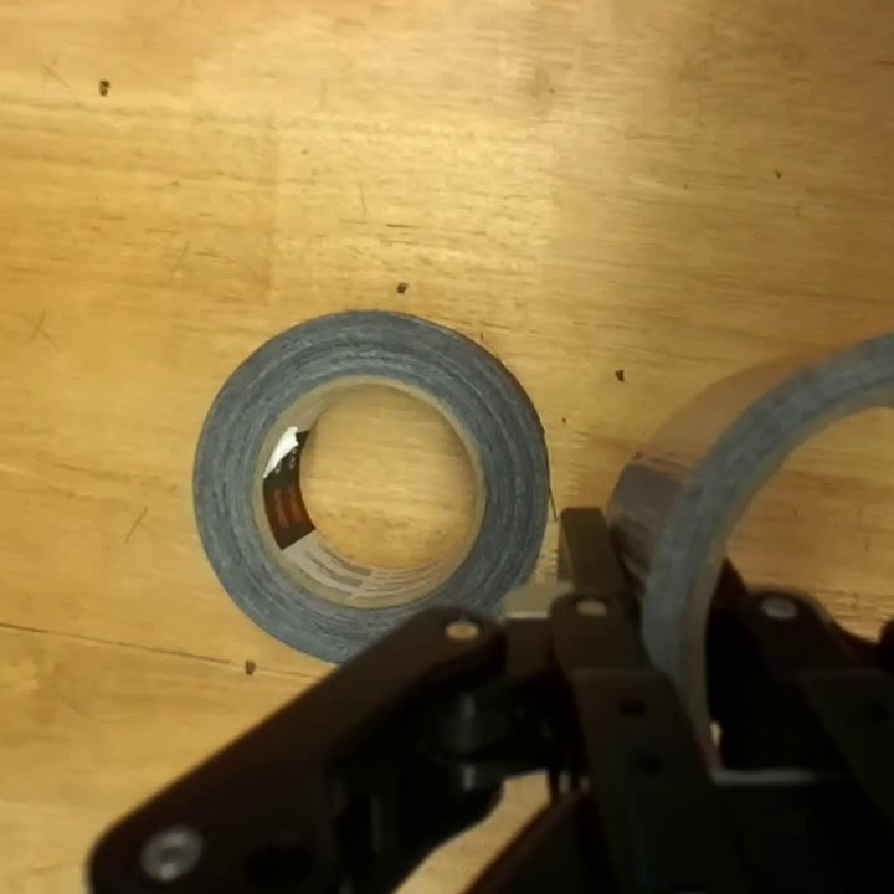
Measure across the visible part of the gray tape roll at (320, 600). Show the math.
Actual span ≈ 12.9 cm
Edges: (198, 530), (539, 422)
Span in pixels = √((539 - 198)² + (530 - 422)²) = 358 px
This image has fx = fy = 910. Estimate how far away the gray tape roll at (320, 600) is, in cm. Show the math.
Distance = focal length × actual span / span in pixels = 910 × 12.9 / 358 = 32.8 cm
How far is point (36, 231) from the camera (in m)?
0.37
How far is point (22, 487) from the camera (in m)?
0.38
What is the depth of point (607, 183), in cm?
35.0
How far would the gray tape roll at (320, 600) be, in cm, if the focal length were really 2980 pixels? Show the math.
Distance = focal length × actual span / span in pixels = 2980 × 12.9 / 358 = 107.4 cm
